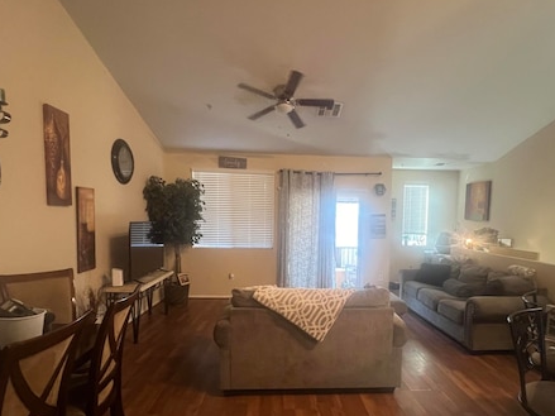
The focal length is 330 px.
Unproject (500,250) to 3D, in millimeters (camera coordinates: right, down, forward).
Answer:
(3532, 688, 4880)

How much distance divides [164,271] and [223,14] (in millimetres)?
3425

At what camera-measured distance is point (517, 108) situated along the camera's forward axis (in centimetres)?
441

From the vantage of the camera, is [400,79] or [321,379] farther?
[400,79]

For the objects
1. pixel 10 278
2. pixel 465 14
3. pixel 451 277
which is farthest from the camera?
pixel 451 277

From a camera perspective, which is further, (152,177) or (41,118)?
(152,177)

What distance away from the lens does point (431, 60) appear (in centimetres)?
366

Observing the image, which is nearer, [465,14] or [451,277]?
[465,14]

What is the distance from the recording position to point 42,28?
10.3ft

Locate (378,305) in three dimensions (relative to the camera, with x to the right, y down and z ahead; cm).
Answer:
(85, 82, 261)

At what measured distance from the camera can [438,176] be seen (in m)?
7.21

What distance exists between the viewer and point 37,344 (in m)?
1.22

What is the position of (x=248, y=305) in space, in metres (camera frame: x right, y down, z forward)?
(-0.22, 0.80, 2.65)

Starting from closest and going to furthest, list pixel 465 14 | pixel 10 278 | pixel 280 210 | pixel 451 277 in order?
pixel 10 278 → pixel 465 14 → pixel 451 277 → pixel 280 210

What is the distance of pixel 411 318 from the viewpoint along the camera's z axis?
4.79 meters

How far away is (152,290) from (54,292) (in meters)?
2.02

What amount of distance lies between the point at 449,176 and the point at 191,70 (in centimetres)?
582

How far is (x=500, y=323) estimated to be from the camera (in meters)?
3.41

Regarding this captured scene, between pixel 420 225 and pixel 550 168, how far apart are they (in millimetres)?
2844

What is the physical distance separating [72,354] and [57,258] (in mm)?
2095

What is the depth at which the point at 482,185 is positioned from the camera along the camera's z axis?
6.30 metres

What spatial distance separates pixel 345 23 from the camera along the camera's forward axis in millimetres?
3289

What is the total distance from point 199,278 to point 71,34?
3.94 metres
